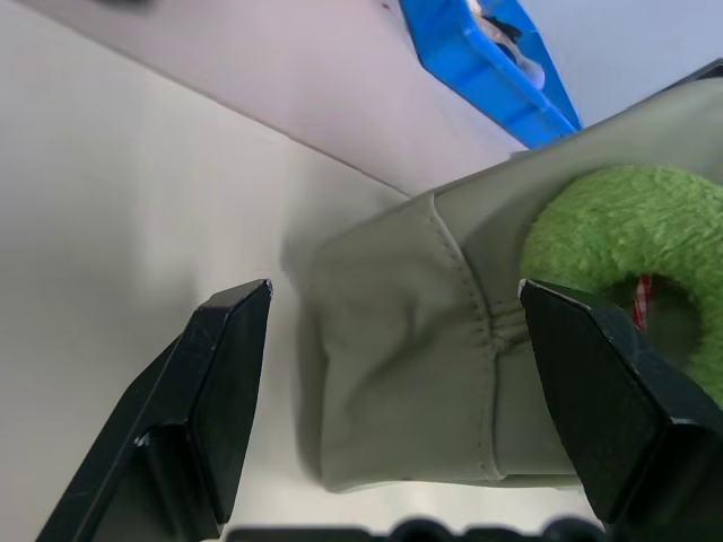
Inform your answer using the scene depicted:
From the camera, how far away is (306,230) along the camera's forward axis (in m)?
0.205

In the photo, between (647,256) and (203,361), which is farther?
(647,256)

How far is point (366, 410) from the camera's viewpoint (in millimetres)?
157

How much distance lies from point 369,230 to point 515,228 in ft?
0.179

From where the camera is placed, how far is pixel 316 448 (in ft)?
0.571

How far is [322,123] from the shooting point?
0.825 feet

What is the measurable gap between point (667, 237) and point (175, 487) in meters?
0.110

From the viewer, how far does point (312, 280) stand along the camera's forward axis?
0.630 feet

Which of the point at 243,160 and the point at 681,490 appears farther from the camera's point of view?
the point at 243,160

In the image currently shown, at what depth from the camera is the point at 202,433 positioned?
0.207 feet

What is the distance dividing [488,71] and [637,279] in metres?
0.377

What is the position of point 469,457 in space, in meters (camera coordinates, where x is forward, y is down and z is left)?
(0.123, 0.051, -0.030)

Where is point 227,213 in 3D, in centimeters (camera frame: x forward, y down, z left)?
(17.5, -2.3, 5.2)

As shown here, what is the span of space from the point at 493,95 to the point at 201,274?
0.408 m

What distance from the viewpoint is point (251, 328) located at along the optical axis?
0.289 feet

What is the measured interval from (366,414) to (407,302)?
0.042 m

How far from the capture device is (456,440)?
0.127 meters

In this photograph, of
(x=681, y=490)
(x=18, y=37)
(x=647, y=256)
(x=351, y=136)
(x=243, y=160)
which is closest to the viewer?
(x=681, y=490)

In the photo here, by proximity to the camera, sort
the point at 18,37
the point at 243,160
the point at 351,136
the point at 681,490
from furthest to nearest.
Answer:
the point at 351,136 → the point at 243,160 → the point at 18,37 → the point at 681,490

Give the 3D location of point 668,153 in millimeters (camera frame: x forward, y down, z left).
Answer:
(104, -29, -73)

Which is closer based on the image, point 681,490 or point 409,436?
point 681,490

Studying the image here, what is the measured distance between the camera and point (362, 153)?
27.4 centimetres
